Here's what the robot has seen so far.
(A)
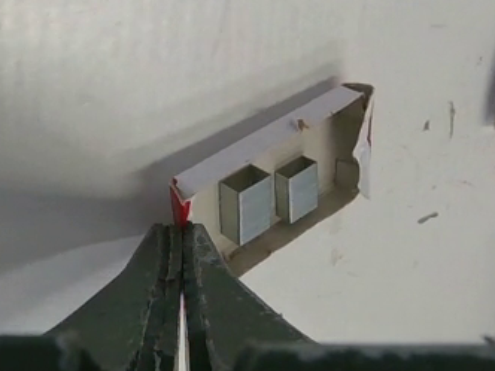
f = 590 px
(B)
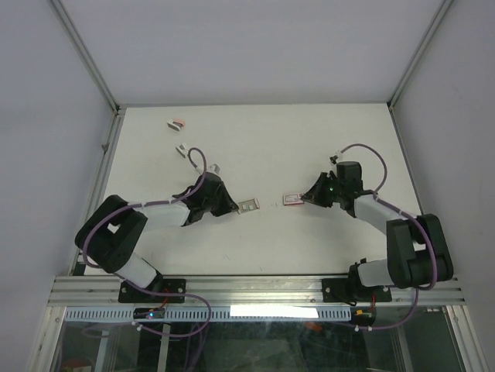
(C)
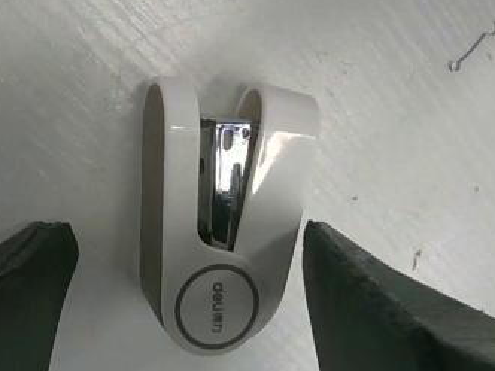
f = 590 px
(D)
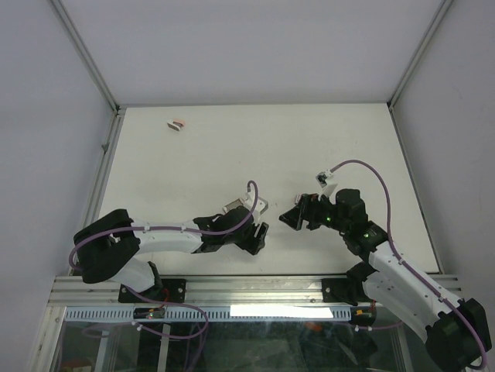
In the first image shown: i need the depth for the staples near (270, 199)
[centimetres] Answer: 16.4cm
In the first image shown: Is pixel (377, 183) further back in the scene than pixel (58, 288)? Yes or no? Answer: yes
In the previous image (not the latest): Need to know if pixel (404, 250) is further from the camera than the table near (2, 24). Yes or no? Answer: yes
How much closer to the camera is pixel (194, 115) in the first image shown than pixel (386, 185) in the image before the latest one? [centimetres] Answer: 2.8cm
